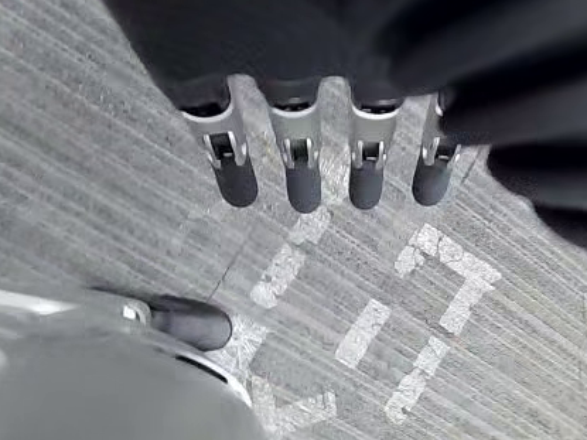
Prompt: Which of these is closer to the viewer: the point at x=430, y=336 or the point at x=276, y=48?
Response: the point at x=276, y=48

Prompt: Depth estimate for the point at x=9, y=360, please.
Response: 19.0 cm

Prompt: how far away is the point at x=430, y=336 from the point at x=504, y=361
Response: 14.6 cm

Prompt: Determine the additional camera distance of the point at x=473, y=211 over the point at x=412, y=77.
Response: 57.6 cm

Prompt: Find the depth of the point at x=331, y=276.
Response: 61.8 cm

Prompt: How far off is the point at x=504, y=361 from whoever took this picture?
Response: 64.8 cm

